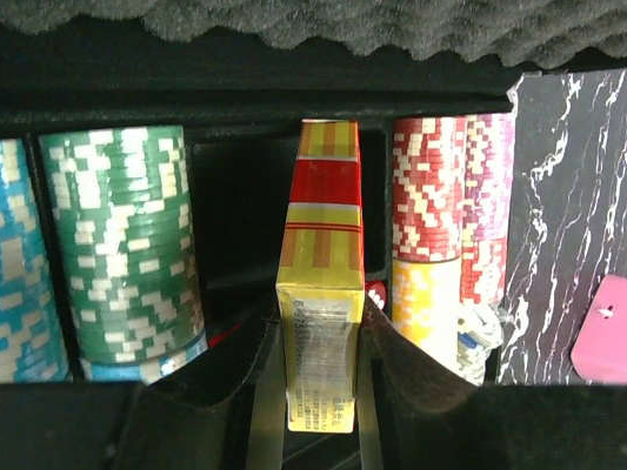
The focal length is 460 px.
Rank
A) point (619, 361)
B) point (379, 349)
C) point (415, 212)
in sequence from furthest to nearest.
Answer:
point (619, 361) > point (415, 212) > point (379, 349)

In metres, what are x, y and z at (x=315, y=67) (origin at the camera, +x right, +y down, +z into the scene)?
(0.001, -0.060, 0.165)

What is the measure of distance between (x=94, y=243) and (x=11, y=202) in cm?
2.2

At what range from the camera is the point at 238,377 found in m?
0.078

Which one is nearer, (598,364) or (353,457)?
(353,457)

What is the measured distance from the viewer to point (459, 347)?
0.867 ft

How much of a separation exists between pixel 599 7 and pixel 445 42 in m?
0.062

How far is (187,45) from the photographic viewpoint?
5.28 inches

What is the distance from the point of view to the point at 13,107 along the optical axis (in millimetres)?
115

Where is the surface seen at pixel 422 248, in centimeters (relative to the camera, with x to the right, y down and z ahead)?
(5.3, 0.7, 22.2)

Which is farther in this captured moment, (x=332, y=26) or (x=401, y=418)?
(x=332, y=26)

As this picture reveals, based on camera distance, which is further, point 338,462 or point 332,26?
point 338,462

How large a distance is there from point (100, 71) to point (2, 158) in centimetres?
3.3

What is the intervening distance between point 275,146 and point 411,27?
0.237 ft

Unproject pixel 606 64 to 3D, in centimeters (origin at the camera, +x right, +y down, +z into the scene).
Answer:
(14.4, -8.4, 22.1)

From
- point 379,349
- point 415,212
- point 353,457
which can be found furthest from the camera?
point 353,457

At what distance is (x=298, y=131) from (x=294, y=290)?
0.286ft

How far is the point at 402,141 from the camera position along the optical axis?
214 mm

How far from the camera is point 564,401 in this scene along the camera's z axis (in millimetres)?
32

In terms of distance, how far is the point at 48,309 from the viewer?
127mm

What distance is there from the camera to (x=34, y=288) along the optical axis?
0.122 metres

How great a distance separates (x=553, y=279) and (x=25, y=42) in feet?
1.406

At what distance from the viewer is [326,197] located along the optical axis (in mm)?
135
